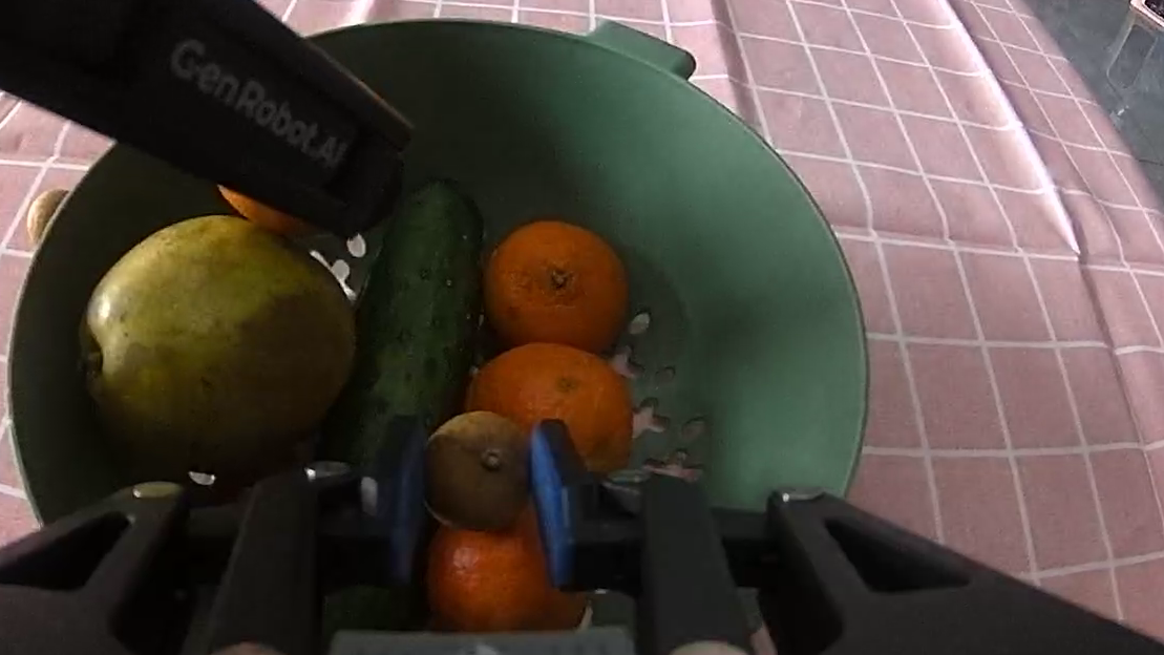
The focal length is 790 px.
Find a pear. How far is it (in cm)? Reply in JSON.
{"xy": [218, 342], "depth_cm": 15.8}
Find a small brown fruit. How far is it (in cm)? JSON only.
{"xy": [478, 469], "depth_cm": 13.5}
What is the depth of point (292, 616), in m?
0.06
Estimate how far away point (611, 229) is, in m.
0.24
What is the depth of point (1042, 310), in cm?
26.1
